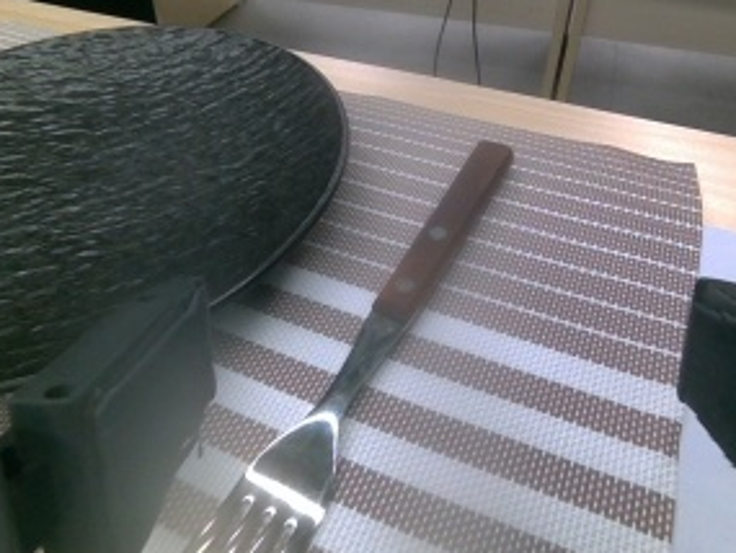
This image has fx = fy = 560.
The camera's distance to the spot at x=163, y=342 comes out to 3 inches.
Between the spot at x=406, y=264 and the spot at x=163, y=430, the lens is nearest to the spot at x=163, y=430.
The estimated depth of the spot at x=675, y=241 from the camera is 8 inches.
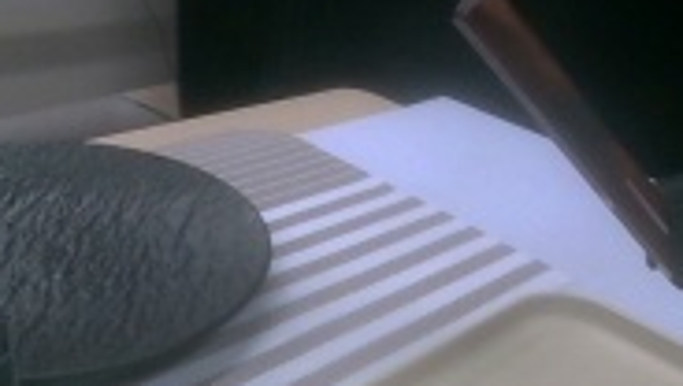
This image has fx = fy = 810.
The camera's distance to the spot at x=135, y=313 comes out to 13 inches.
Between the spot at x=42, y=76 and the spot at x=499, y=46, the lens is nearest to the spot at x=499, y=46.
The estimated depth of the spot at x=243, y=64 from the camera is 62 inches.
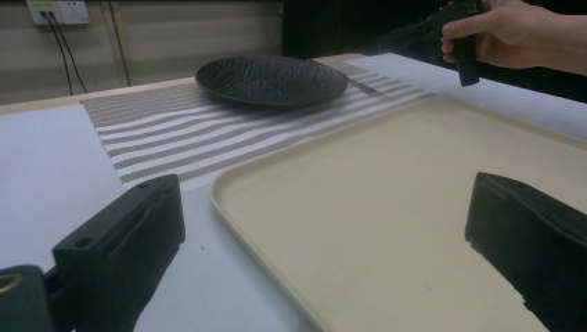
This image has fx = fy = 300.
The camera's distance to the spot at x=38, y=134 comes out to 11 inches.
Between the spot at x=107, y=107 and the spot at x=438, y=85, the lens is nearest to the spot at x=107, y=107.
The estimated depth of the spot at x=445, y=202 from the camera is 9 inches.
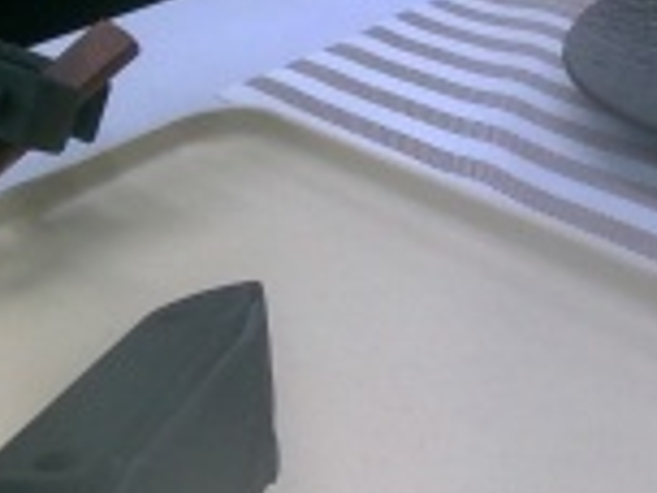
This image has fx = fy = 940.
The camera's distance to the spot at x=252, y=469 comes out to 3 inches.
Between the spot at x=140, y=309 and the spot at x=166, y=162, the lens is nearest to the spot at x=140, y=309.
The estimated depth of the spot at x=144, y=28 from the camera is 22 inches.
